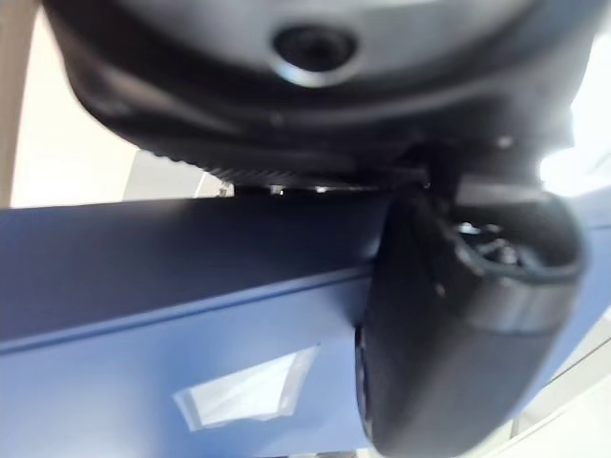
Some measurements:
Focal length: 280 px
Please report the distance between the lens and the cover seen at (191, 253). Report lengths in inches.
approx. 2.9 inches
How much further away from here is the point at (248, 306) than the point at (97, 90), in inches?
approx. 0.9 inches
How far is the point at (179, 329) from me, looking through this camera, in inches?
approx. 2.6 inches
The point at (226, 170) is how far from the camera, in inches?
approx. 2.5 inches
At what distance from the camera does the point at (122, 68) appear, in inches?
approx. 1.8 inches
